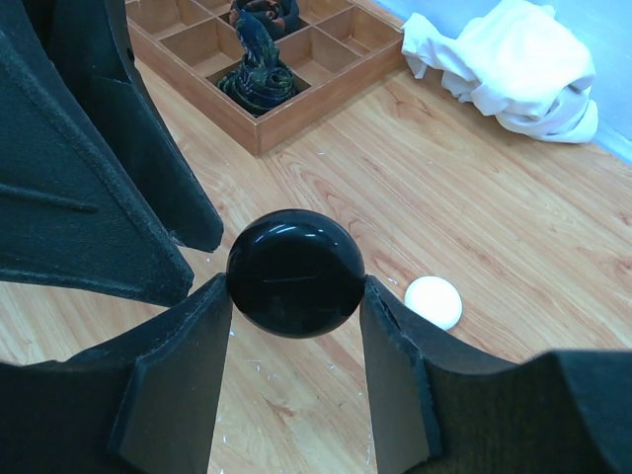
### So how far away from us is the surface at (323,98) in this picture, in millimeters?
It's about 434 millimeters away.

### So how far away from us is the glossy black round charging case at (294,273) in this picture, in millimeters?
It's about 127 millimeters away.

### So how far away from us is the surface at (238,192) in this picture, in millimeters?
It's about 391 millimeters away.

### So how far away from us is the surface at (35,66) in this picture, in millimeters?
It's about 87 millimeters away.

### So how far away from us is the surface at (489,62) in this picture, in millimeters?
It's about 410 millimeters away.

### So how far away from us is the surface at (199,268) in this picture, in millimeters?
It's about 343 millimeters away.

